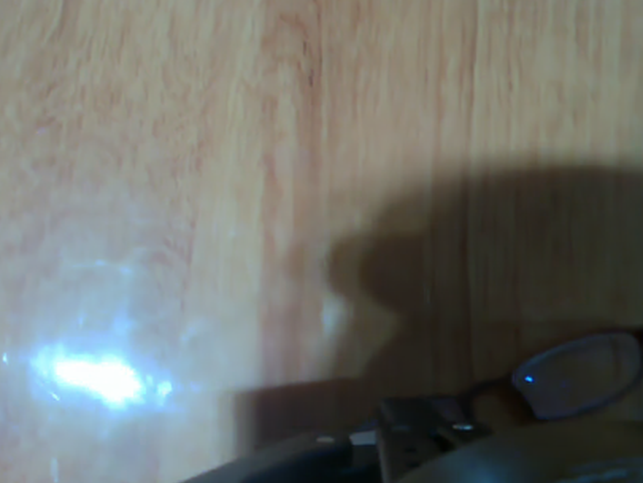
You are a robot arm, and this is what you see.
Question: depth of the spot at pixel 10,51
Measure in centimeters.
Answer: 25.4

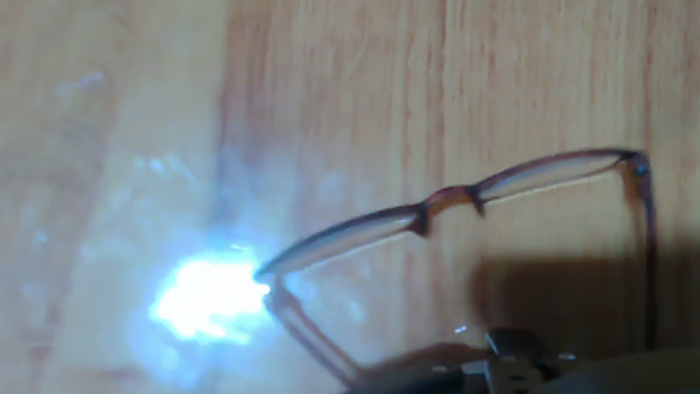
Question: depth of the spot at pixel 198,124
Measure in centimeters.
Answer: 23.7

